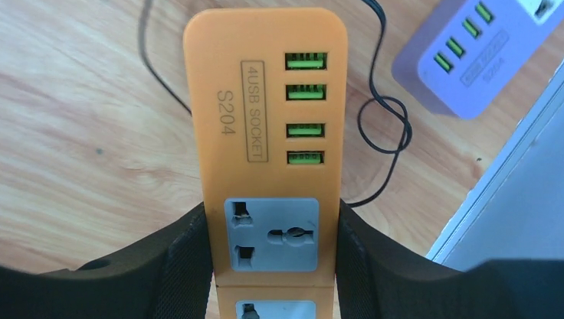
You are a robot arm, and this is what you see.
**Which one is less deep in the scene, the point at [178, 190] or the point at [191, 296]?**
The point at [191, 296].

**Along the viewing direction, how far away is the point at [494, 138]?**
21.7 centimetres.

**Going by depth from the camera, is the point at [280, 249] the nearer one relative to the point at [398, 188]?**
Yes.

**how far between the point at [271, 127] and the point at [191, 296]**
5.8 centimetres.

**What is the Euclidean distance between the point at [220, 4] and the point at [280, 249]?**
13.5 centimetres.

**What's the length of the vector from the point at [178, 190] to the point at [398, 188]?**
14.3 centimetres.

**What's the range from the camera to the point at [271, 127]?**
10.2 centimetres.

